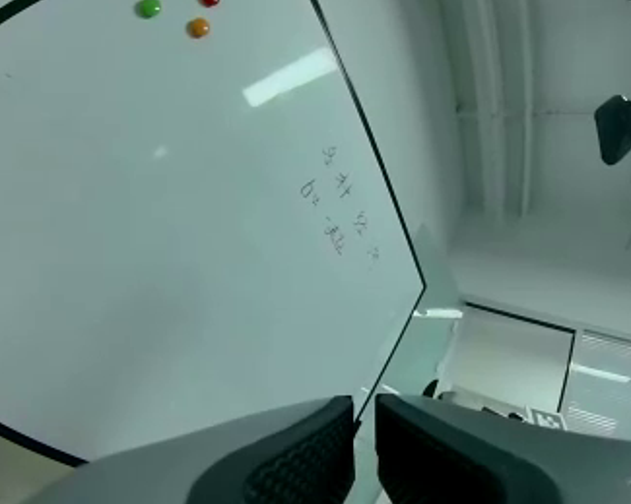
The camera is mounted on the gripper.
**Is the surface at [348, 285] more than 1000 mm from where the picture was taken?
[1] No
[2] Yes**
[1] No

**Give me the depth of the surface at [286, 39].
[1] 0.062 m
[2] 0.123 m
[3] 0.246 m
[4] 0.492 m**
[4] 0.492 m

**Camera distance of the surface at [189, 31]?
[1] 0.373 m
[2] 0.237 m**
[1] 0.373 m

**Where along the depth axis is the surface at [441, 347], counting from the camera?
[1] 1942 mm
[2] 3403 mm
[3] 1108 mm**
[1] 1942 mm

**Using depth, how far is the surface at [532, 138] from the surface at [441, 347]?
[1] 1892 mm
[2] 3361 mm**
[1] 1892 mm

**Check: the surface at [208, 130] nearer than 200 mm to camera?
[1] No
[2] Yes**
[1] No

